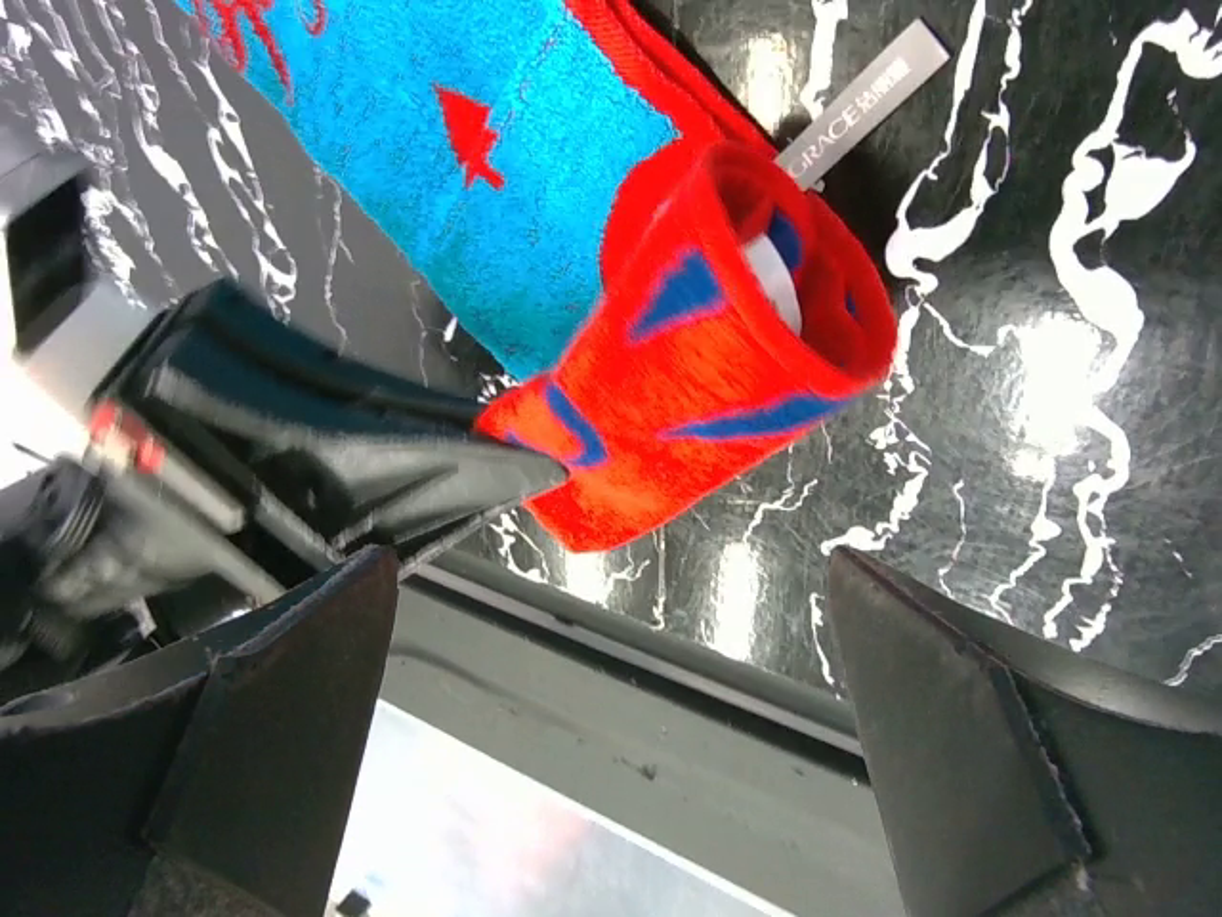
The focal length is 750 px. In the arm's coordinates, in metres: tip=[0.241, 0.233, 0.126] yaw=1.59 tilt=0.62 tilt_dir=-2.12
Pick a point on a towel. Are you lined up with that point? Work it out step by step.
Towel: pixel (510, 138)
Spot straight below the gripper: (806, 360)
Error right in the image ≈ -0.104 m
Error up in the image ≈ 0.059 m
Image right, in the arm's axes = (cos(yaw), sin(yaw)) = (cos(1.59), sin(1.59)) = (-0.019, 1.000)
Image up, in the arm's axes = (-sin(yaw), cos(yaw)) = (-1.000, -0.019)
Move = error right * image right + error up * image up = -0.104 * (-0.019, 1.000) + 0.059 * (-1.000, -0.019) = (-0.057, -0.105) m
New position = tip + move = (0.241, 0.233) + (-0.057, -0.105) = (0.184, 0.128) m
Distance to move = sqrt((-0.057)^2 + (-0.105)^2) = 0.119 m
Lined up (within 0.02 m)? 0.119 >= 0.02, so no
